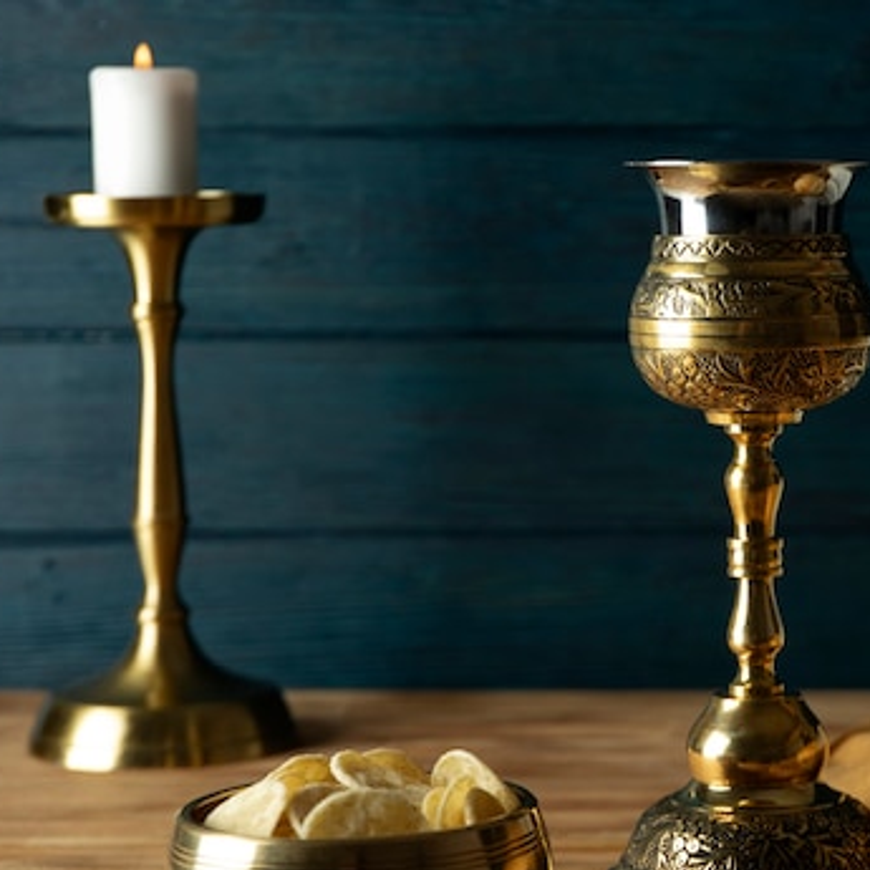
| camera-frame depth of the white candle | 4.1 feet. |
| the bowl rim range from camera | 3.2 feet. |
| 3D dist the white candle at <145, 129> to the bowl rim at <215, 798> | 1.2 feet. |
